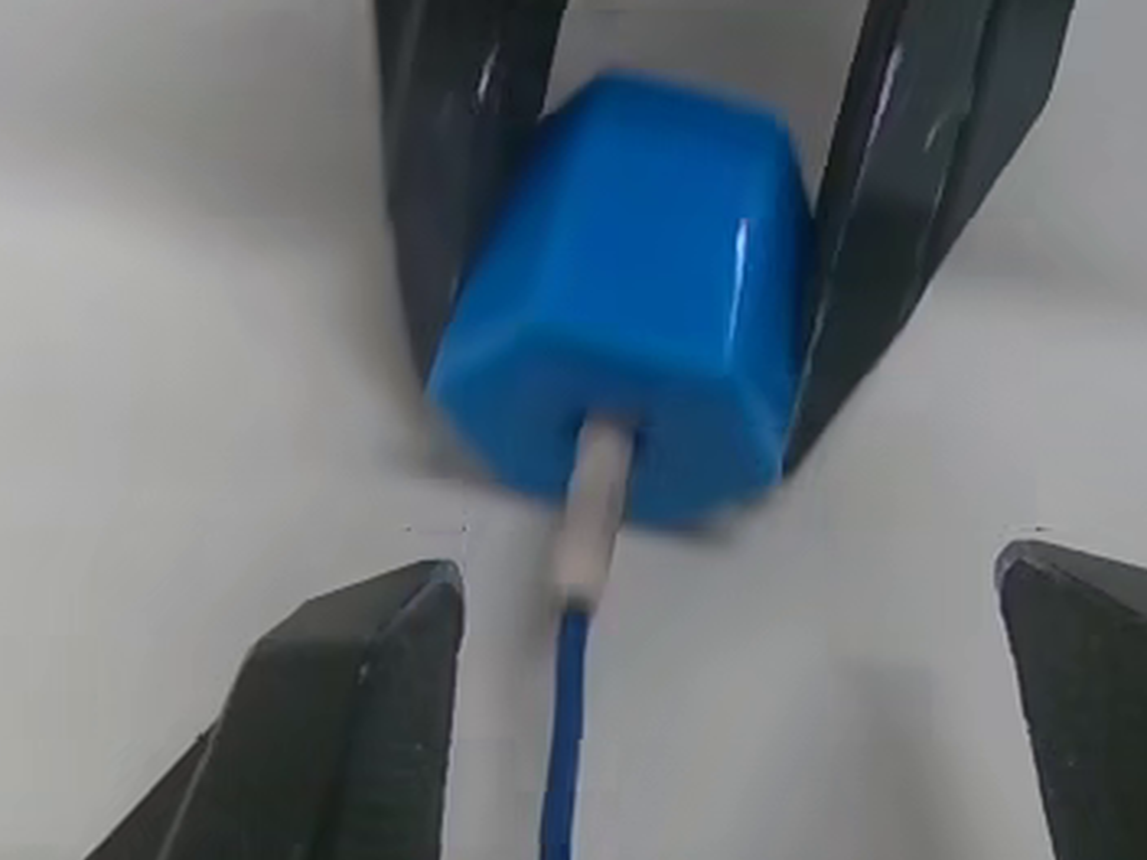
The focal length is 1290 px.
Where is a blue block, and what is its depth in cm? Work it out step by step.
Position in the image: (630, 291)
Edge pixels: (480, 258), (796, 337)
Apparent span = sqrt((796 - 480)^2 + (337 - 258)^2) = 326 px
True span ≈ 2.8 cm
Distance = focal length * true span / apparent span = 1290 * 2.8 / 326 = 11.1 cm
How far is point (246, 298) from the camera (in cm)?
12.8
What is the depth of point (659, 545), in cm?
12.2
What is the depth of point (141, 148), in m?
0.136
